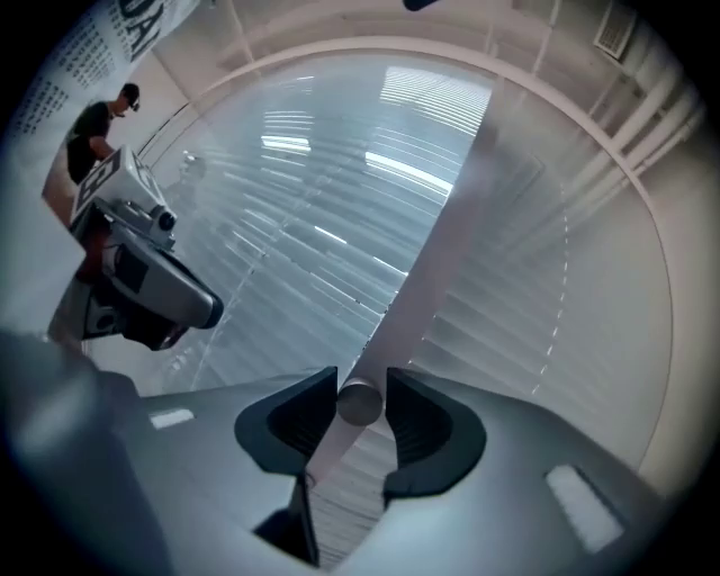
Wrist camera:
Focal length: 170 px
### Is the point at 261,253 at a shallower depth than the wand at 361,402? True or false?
false

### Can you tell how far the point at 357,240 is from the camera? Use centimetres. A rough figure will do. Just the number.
18

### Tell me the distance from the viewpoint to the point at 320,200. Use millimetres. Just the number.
194

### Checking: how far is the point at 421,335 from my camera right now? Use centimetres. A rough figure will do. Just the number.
11

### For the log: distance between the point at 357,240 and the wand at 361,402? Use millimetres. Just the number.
145

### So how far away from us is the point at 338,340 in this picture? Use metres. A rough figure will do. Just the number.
0.15

